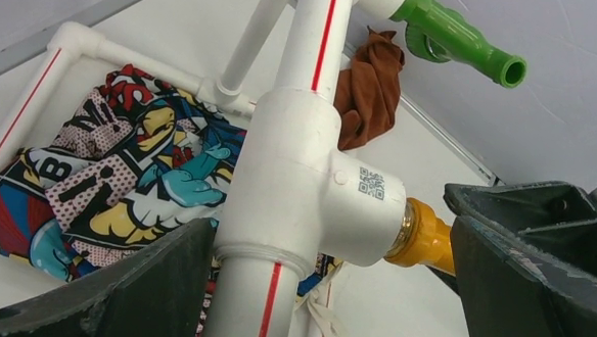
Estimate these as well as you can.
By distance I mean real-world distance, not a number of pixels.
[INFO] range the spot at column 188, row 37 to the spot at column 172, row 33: 0.022m
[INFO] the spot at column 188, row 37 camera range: 0.642m
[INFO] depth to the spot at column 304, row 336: 0.526m
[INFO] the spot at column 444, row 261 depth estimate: 0.174m
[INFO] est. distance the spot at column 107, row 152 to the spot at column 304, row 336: 0.301m
